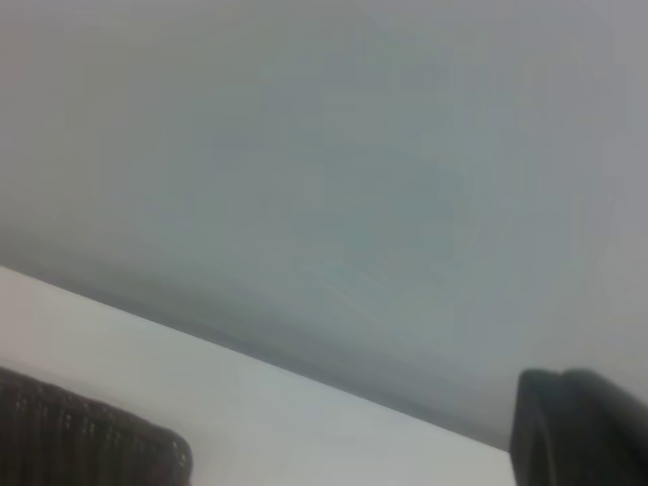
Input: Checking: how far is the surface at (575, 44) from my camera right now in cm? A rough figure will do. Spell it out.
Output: fifty-five centimetres
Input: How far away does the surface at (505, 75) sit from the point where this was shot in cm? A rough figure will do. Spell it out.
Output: fifty-eight centimetres
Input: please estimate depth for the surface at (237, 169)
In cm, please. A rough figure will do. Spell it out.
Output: seventy-one centimetres
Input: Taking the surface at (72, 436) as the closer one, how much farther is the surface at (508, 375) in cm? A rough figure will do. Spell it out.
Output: twenty-four centimetres
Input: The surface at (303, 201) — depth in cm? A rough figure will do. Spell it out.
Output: seventy-one centimetres
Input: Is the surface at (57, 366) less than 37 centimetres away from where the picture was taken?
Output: no
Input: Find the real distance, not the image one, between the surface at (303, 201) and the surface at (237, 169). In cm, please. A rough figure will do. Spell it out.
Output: eight centimetres
